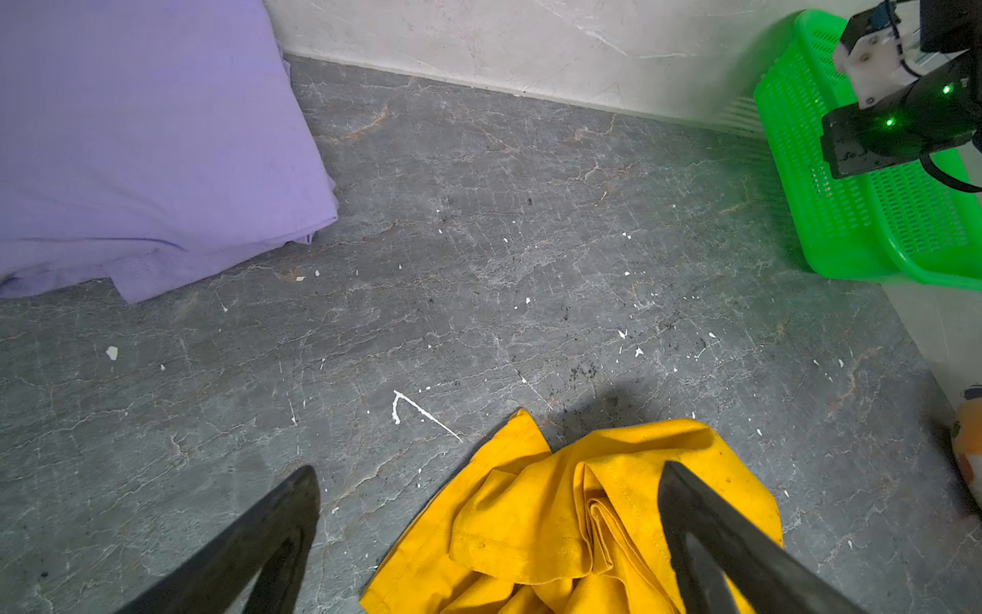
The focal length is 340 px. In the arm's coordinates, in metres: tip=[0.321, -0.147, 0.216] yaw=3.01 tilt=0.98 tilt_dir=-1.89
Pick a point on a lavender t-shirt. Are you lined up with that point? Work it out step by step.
Lavender t-shirt: at (142, 150)
Spot straight below the gripper: (422, 487)
Offset right in the image ~ -0.237 m
Offset up in the image ~ 0.215 m
Image right, in the arm's axes = (cos(yaw), sin(yaw)) = (cos(3.01), sin(3.01)) = (-0.991, 0.131)
Image up, in the arm's axes = (-sin(yaw), cos(yaw)) = (-0.131, -0.991)
Move = offset right * image right + offset up * image up = -0.237 * (-0.991, 0.131) + 0.215 * (-0.131, -0.991) = (0.207, -0.244) m
New position = tip + move = (0.321, -0.147) + (0.207, -0.244) = (0.528, -0.391) m
Distance to move = sqrt(0.207**2 + (-0.244)**2) = 0.320 m
Lined up (within 0.02 m)? 0.320 >= 0.02, so no
